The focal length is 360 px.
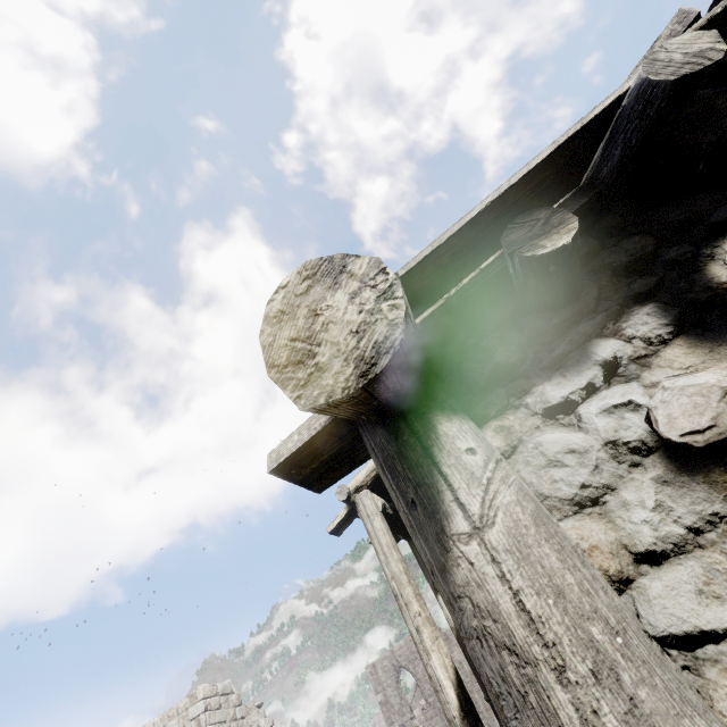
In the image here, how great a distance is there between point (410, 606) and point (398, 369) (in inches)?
234

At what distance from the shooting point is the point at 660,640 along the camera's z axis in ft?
3.30

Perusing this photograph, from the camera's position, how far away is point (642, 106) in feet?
4.64

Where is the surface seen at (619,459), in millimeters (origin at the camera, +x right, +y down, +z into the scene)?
(915, 343, 1299)

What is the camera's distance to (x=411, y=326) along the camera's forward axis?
137 centimetres

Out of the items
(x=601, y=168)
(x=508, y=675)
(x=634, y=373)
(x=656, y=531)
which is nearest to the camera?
(x=508, y=675)

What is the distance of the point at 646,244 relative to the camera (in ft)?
5.65

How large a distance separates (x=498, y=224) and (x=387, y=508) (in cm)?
670

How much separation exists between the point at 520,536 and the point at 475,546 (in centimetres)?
15

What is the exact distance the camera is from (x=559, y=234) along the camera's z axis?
1.52 m

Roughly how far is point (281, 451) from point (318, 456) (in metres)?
0.21

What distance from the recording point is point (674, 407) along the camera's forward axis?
1.21m

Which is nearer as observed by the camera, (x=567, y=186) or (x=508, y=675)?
(x=508, y=675)

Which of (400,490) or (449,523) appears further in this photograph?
(400,490)

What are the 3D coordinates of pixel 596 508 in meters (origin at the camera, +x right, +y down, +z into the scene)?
(0.80, 0.50, 1.25)

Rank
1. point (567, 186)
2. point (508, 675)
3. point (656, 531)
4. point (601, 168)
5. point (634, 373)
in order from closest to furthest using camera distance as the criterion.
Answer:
1. point (508, 675)
2. point (656, 531)
3. point (634, 373)
4. point (601, 168)
5. point (567, 186)

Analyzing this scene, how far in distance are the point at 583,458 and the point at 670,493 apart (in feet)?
0.85

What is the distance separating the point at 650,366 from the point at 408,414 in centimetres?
97

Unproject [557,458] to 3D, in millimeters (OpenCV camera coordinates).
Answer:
(744, 364, 1396)

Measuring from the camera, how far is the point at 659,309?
153 cm

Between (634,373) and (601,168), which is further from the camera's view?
(601,168)

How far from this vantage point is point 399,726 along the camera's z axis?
27906mm

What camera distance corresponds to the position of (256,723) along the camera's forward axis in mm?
16672
